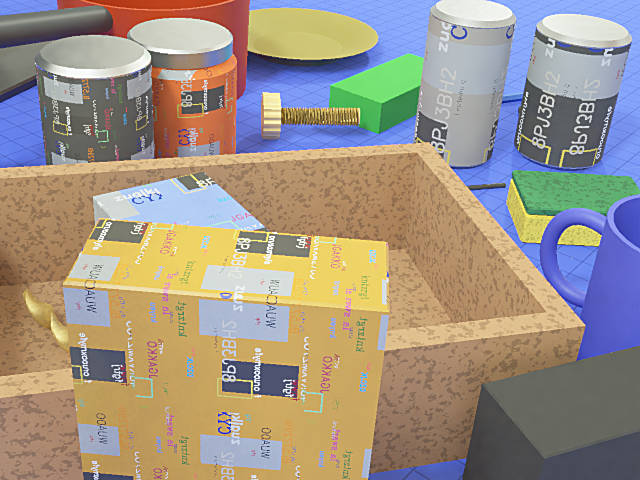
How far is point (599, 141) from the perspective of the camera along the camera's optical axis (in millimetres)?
710

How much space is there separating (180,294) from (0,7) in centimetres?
85.7

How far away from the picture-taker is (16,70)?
805 millimetres

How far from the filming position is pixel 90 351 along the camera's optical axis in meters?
0.257

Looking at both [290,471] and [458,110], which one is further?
[458,110]

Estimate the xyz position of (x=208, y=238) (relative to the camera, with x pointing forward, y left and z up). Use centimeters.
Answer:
(26.9, 3.4, 0.0)

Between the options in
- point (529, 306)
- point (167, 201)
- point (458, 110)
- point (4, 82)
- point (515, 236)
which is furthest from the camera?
point (4, 82)

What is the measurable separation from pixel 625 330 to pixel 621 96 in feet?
1.554

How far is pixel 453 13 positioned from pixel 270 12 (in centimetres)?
36.7

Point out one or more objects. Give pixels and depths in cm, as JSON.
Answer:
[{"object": "can", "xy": [95, 100], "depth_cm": 55.4}, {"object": "jar", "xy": [191, 86], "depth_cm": 61.8}]

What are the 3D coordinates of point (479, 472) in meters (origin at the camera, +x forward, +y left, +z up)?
(0.395, -0.072, -0.104)

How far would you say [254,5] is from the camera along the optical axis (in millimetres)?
1057

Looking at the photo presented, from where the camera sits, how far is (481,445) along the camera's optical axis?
39.0 centimetres

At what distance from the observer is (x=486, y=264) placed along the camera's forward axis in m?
0.473

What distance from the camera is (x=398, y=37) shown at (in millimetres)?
987

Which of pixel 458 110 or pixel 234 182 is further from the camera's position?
pixel 458 110

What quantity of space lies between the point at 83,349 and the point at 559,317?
0.238 metres

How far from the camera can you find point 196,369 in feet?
0.847
